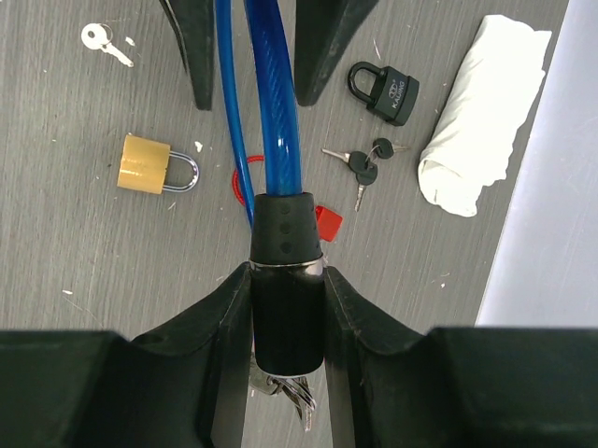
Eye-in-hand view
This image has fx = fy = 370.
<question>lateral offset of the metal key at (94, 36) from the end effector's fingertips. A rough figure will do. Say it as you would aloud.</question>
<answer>Left one hundred sixty-six millimetres.</answer>
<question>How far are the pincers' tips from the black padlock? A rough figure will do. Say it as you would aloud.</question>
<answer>Three hundred forty-one millimetres.</answer>
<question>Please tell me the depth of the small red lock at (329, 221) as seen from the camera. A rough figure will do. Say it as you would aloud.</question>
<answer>Four hundred twenty-nine millimetres.</answer>
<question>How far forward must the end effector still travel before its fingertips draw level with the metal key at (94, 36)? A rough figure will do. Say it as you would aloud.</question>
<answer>Two hundred thirty-eight millimetres.</answer>
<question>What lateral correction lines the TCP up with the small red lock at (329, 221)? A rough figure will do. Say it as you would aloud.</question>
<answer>Right forty-three millimetres.</answer>
